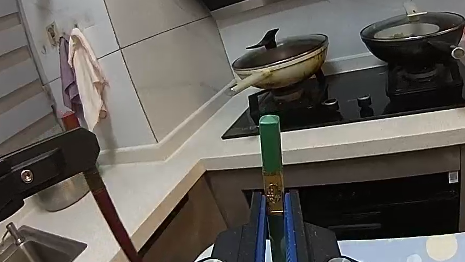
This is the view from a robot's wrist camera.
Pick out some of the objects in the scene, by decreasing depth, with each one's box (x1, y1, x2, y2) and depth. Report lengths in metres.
- frying pan with lid: [231, 29, 328, 93]; 0.942 m
- white towel: [69, 28, 108, 130]; 0.874 m
- black wok: [360, 12, 465, 70]; 0.776 m

